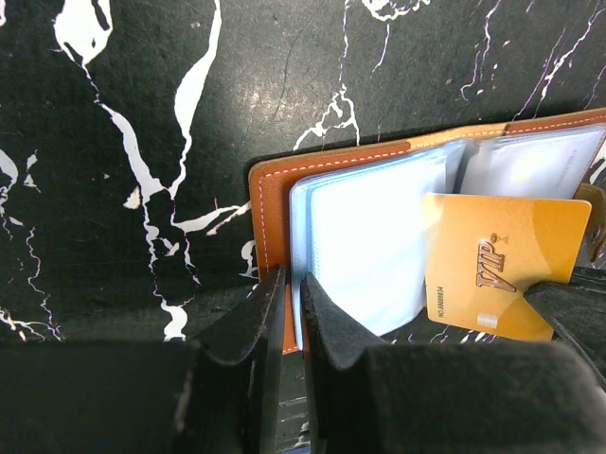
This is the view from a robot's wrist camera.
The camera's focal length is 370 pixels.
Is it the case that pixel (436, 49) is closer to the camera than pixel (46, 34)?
no
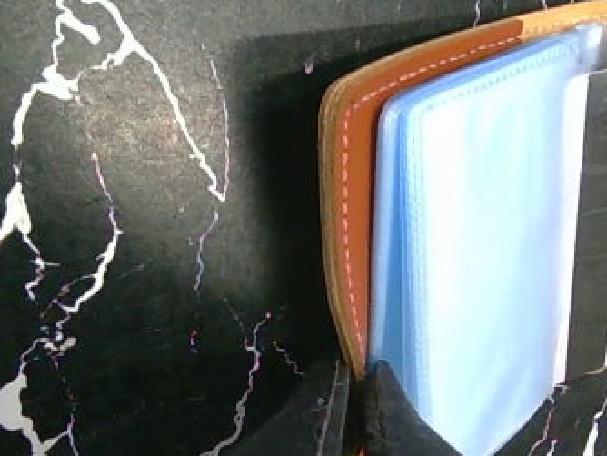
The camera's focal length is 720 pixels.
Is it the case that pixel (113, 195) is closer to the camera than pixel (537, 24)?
yes
